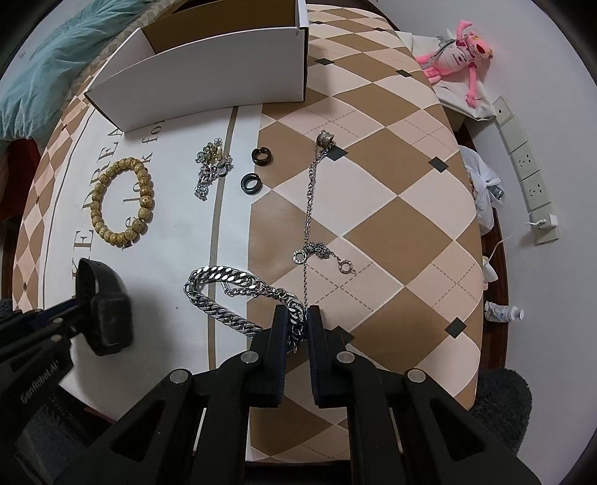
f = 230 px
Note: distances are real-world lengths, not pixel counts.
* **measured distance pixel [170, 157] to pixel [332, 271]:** 15 cm.
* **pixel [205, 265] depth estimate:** 14 cm.
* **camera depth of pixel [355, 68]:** 17 cm.
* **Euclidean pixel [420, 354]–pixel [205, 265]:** 15 cm.
